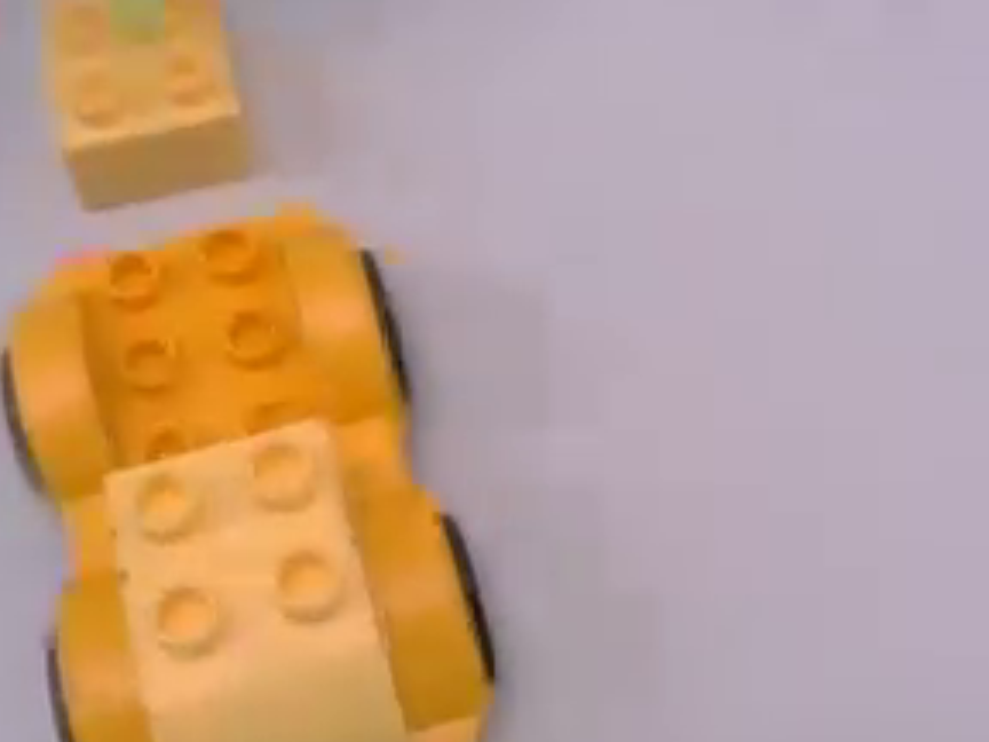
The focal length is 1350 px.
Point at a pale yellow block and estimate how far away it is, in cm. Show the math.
Location: (252, 623)
Endpoints: (139, 666), (368, 604)
Size in pixels = √((368 - 139)² + (666 - 604)²) = 237 px
Physical size ≈ 3.0 cm
Depth = focal length × physical size / size in pixels = 1350 × 3.0 / 237 = 17.1 cm
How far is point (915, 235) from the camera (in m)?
0.24
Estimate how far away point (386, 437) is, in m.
0.20
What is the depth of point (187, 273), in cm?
21.6
